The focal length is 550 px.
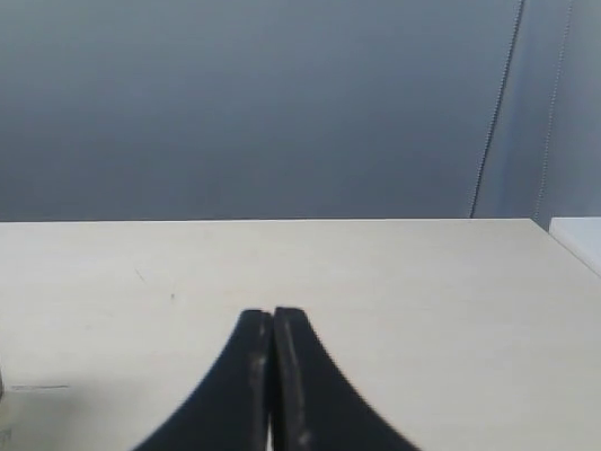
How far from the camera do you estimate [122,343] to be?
47.1cm

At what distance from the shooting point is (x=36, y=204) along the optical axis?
0.886 meters

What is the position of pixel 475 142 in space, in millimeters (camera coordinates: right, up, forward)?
(268, 128, 864)

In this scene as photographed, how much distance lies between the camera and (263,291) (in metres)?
0.550

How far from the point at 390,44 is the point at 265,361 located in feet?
2.513

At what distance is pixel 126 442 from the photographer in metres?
0.378

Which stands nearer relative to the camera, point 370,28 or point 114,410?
point 114,410

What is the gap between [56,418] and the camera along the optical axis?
0.394m

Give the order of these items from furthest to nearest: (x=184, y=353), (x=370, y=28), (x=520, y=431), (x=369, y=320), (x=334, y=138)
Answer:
(x=334, y=138), (x=370, y=28), (x=369, y=320), (x=184, y=353), (x=520, y=431)

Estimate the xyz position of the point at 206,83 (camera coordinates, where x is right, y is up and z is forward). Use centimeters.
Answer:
(-13.7, 20.8, 80.4)

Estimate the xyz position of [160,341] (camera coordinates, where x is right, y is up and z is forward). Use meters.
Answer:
(-0.119, -0.099, 0.476)

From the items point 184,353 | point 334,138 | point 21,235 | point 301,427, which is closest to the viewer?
point 301,427

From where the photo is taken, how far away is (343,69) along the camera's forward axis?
31.65 inches

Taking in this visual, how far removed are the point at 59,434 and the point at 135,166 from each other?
1.775ft

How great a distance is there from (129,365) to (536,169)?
701 mm

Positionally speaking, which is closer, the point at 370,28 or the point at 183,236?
the point at 183,236

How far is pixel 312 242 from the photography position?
2.117 ft

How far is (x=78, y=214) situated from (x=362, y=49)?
1.708 ft

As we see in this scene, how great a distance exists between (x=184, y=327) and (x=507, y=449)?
10.60 inches

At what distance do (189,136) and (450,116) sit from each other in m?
0.396

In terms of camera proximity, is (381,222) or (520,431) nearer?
(520,431)

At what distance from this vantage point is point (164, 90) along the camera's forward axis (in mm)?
807

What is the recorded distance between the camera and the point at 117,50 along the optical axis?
779 millimetres
